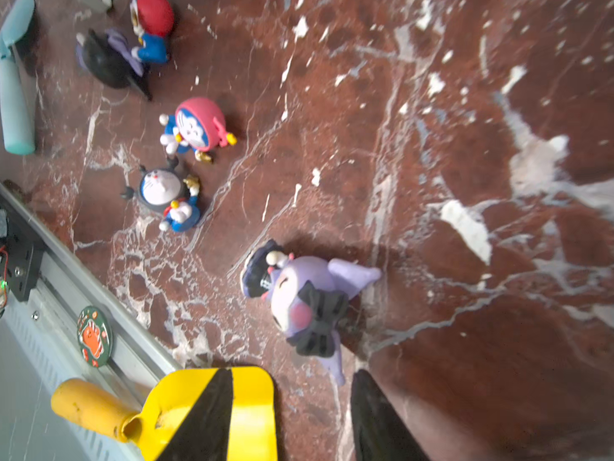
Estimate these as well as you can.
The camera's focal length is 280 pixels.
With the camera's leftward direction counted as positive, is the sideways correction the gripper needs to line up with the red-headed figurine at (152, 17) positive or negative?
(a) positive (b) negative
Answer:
a
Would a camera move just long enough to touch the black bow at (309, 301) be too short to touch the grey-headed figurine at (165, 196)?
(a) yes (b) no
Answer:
a
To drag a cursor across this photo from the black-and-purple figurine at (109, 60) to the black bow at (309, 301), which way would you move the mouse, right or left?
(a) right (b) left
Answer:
a
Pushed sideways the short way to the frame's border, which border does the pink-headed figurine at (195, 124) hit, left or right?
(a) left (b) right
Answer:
a
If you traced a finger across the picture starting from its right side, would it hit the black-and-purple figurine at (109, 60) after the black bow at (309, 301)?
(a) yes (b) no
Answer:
a
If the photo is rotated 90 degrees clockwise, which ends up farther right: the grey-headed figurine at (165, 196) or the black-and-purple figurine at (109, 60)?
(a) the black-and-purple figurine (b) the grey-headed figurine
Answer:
a
